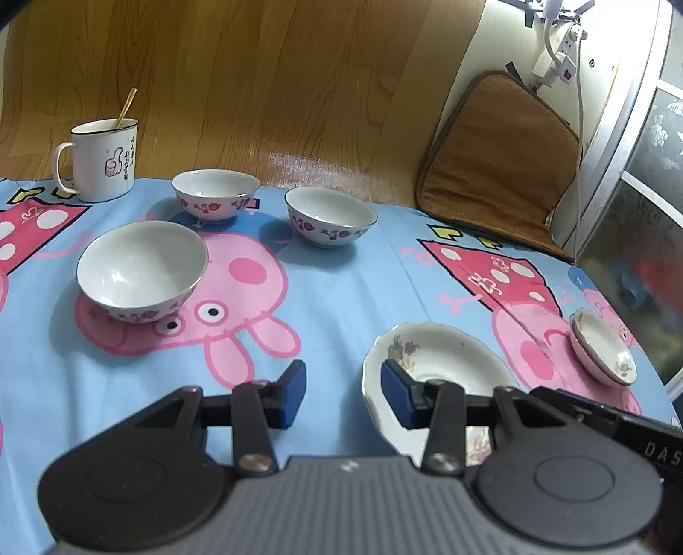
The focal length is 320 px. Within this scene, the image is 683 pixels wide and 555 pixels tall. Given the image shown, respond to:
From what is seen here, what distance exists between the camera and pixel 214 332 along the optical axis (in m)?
0.191

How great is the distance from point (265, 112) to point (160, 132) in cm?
15.5

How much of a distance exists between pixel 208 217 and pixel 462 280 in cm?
26.8

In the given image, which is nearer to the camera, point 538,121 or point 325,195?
point 325,195

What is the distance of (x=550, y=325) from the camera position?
12.35 inches

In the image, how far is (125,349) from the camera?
0.514 ft

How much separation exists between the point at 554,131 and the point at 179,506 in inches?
27.35

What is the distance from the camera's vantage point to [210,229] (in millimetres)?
278

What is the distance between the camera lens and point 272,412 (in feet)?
0.295

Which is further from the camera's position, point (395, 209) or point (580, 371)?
point (395, 209)

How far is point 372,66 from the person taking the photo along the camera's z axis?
0.369m

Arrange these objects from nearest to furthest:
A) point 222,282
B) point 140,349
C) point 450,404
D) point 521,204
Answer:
point 450,404, point 140,349, point 222,282, point 521,204

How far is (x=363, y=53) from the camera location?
0.351m

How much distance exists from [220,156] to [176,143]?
6.9 cm

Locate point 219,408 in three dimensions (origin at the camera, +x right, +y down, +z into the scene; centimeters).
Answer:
(-3.9, 3.5, 8.6)

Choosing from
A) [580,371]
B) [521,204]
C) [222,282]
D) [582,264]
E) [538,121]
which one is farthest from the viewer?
[582,264]

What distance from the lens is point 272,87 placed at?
362 millimetres

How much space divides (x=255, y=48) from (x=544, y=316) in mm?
500

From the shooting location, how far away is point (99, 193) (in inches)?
10.32

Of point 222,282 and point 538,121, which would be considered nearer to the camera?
point 222,282

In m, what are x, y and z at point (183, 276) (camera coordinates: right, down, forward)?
(-0.113, -0.012, 0.197)

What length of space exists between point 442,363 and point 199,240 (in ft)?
0.621

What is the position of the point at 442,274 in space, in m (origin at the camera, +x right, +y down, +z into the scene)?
(0.100, -0.020, 0.332)
